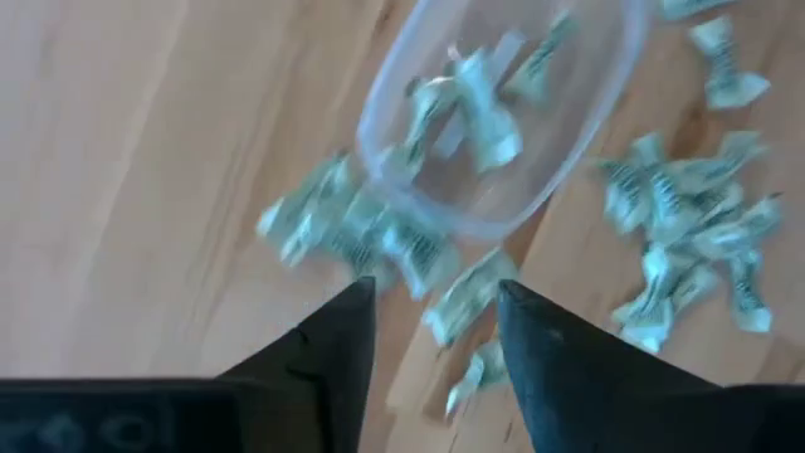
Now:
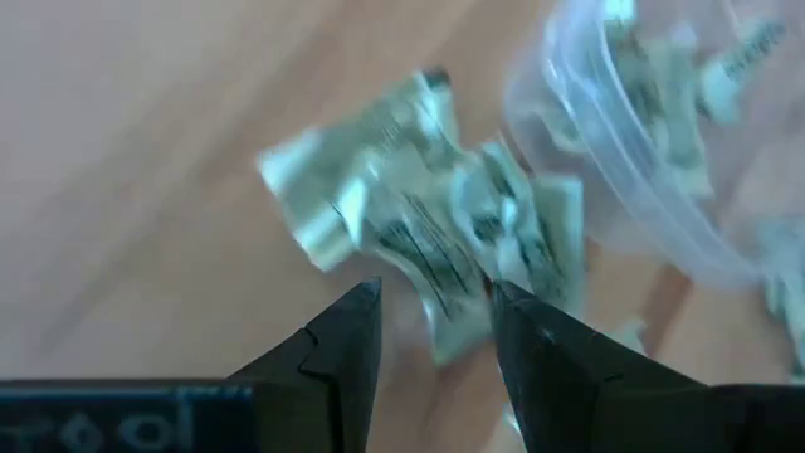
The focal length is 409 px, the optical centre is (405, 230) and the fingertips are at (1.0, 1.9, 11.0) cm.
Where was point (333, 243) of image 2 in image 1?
[296, 252]
